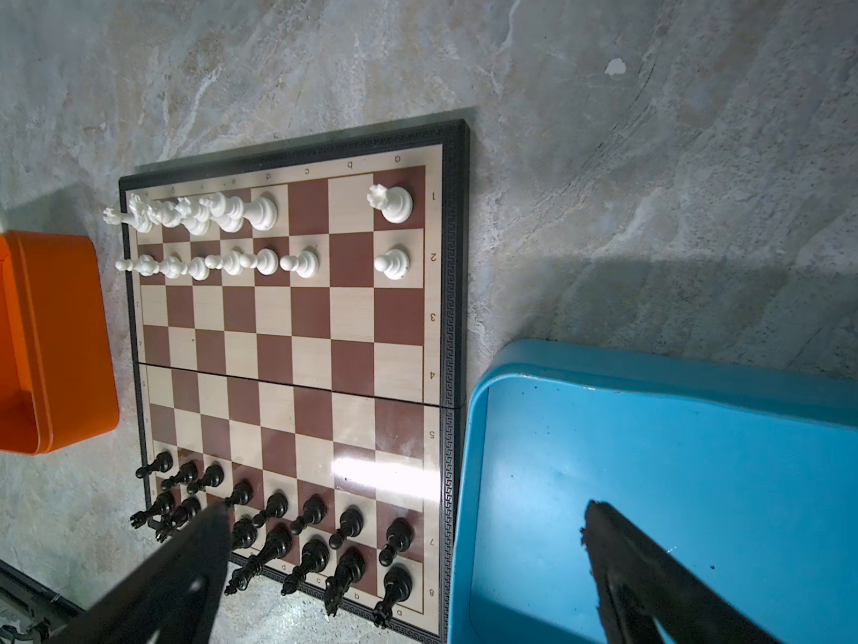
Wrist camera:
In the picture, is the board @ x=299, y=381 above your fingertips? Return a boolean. True
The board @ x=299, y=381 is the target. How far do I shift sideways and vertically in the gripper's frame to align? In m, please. left by 0.068; down by 0.058
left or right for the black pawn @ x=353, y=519 left
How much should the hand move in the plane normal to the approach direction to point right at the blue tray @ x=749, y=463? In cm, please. right by 15.7; down by 4.2
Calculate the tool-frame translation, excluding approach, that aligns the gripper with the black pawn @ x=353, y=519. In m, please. left by 0.031; down by 0.124
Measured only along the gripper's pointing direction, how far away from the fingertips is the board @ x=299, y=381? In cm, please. 13.9
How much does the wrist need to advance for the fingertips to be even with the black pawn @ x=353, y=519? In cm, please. 9.0
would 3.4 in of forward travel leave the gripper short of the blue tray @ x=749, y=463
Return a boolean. False
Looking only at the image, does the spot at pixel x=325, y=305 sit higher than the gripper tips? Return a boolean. True
